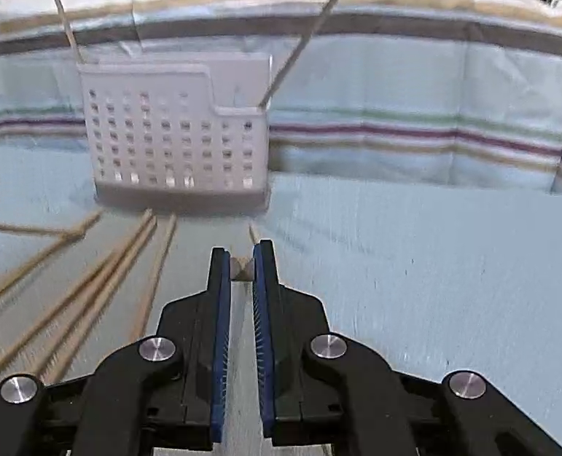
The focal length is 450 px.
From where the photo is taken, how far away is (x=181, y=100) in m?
0.375

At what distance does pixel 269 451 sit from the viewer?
219 mm

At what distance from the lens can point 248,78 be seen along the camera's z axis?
41.9 centimetres

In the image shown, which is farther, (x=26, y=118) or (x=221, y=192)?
(x=26, y=118)

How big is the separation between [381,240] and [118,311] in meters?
0.232

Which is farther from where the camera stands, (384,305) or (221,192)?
(221,192)

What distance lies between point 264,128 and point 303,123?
190 mm

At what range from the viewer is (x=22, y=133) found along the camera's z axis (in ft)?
2.201

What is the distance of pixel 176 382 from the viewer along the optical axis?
2.88 inches

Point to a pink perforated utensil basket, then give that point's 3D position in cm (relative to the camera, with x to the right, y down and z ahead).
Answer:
[178,138], at (-9.3, -8.2, 39.6)

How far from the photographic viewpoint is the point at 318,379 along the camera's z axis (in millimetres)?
75

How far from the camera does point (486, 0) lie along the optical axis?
46.4 cm

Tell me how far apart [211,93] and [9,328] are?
0.841 ft

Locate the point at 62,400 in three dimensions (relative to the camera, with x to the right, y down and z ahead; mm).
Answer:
(-37, 32, 68)

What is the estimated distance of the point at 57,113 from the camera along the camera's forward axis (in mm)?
639

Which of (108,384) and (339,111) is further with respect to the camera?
(339,111)

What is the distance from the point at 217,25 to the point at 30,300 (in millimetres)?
409

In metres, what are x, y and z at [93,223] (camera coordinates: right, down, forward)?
(-0.180, 0.000, 0.405)
